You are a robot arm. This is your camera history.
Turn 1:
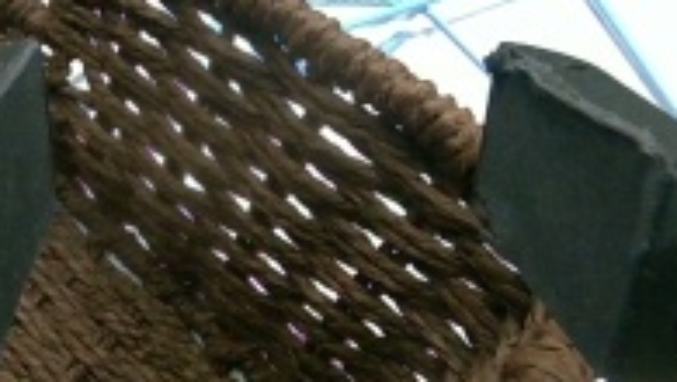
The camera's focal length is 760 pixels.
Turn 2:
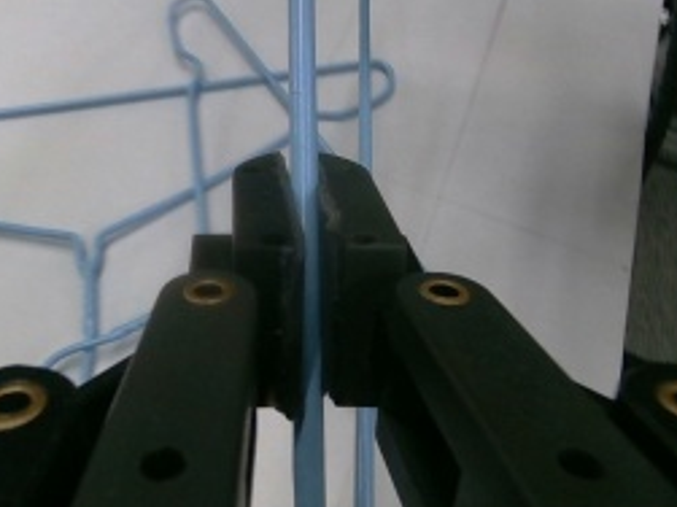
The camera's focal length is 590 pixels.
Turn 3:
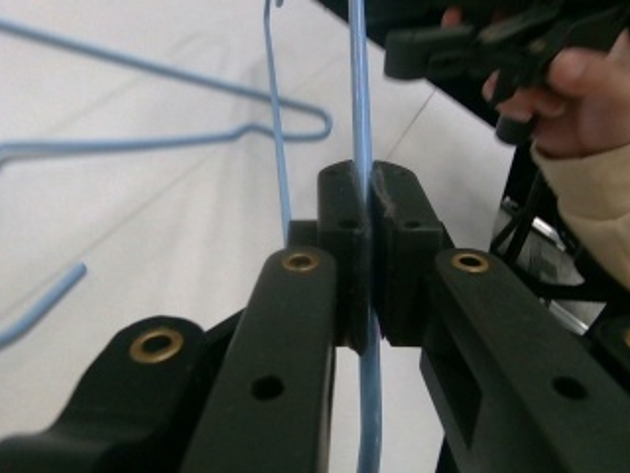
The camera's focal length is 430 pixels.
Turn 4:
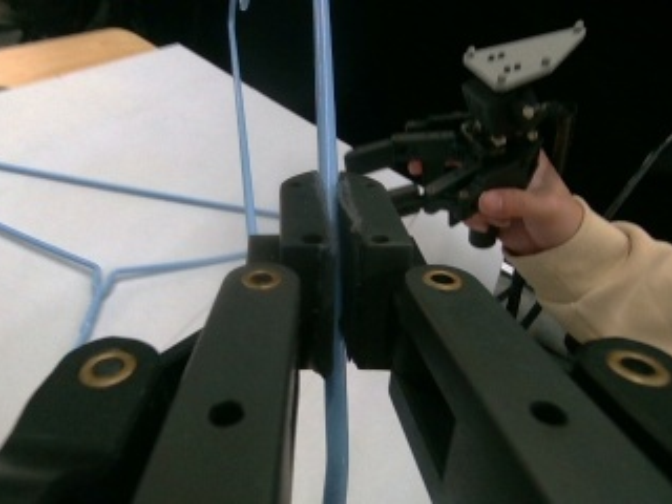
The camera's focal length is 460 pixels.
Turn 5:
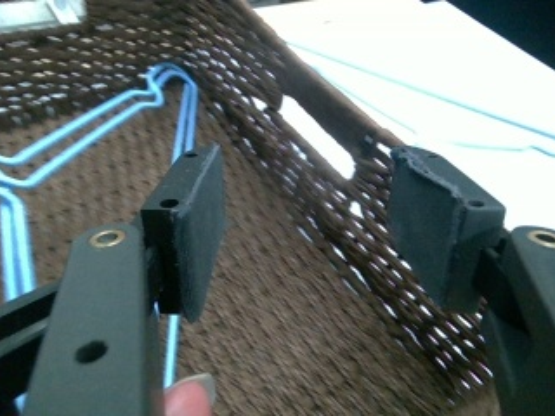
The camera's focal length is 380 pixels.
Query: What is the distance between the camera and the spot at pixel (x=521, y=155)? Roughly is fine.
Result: Approximately 0.42 metres.
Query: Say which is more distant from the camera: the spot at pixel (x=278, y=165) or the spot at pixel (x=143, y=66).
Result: I'd go with the spot at pixel (x=143, y=66).
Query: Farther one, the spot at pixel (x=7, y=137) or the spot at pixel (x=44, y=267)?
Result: That's the spot at pixel (x=7, y=137).
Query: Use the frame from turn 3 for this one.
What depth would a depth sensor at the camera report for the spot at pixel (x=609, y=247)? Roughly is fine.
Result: 0.29 metres, roughly.
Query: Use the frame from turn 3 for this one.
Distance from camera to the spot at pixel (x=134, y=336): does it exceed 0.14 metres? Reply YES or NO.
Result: NO.
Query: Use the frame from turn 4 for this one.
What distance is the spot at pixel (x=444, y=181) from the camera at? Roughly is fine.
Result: The depth is 0.33 metres.
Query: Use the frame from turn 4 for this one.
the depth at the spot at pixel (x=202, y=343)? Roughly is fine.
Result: It's roughly 0.06 metres from the lens.
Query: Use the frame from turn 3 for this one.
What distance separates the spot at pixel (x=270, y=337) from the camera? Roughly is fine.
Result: Estimated at 0.06 metres.
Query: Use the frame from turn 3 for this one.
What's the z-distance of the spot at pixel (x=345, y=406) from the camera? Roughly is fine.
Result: 0.21 metres from the camera.
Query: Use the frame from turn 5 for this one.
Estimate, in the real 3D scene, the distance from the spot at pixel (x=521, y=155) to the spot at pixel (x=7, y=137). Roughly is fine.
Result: I'd say 0.50 metres.
